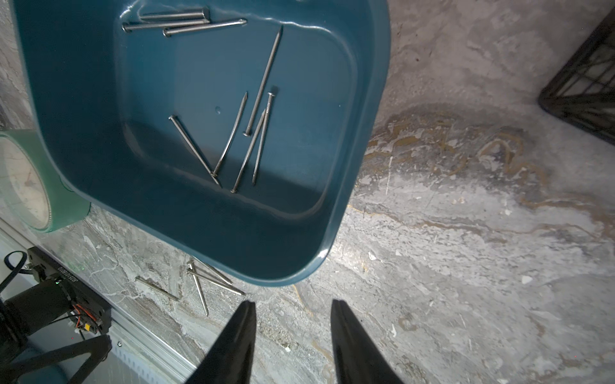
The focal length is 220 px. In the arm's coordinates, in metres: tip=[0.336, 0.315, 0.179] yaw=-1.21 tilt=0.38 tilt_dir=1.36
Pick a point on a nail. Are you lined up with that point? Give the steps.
Nail: pixel (276, 42)
Going straight down, the gripper lands at: (343, 208)
Offset right in the image ≈ -0.059 m
Offset up in the image ≈ 0.139 m
Image right, in the arm's axes = (cos(yaw), sin(yaw)) = (cos(-1.21), sin(-1.21)) = (0.353, -0.936)
Image up, in the arm's axes = (-sin(yaw), cos(yaw)) = (0.936, 0.353)
Move = offset right × image right + offset up × image up = -0.059 × (0.353, -0.936) + 0.139 × (0.936, 0.353) = (0.109, 0.104) m
New position = tip + move = (0.336, 0.315) + (0.109, 0.104) = (0.445, 0.419) m
Length of the move = √(0.109² + 0.104²) = 0.151 m
Lined up (within 0.02 m)? 0.151 ≥ 0.02, so no
